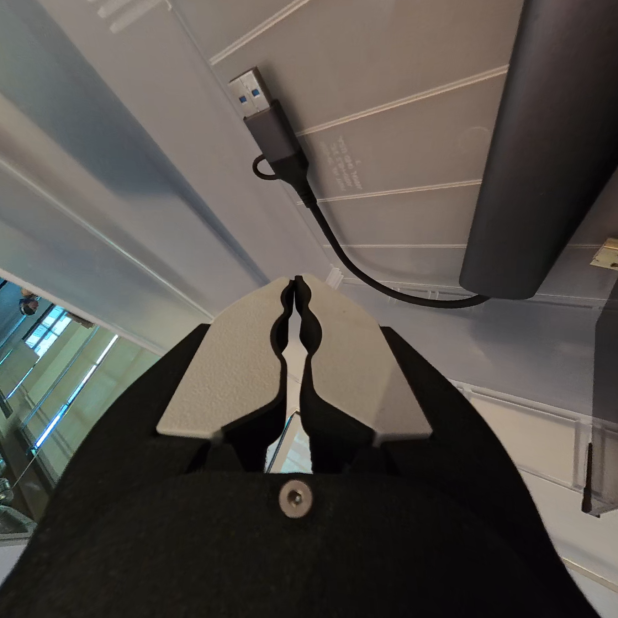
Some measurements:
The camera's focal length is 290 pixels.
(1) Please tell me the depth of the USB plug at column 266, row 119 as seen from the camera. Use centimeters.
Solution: Looks like 10.5 cm.
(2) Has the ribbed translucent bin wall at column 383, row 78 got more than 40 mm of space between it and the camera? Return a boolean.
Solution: true
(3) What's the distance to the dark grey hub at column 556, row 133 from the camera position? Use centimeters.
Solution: It's roughly 7.1 cm from the lens.
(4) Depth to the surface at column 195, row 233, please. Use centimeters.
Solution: About 24.8 cm.
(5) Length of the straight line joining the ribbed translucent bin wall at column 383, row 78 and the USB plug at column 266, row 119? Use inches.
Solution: Estimated: 1.7 in.
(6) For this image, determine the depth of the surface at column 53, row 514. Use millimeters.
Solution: 50 mm, roughly.
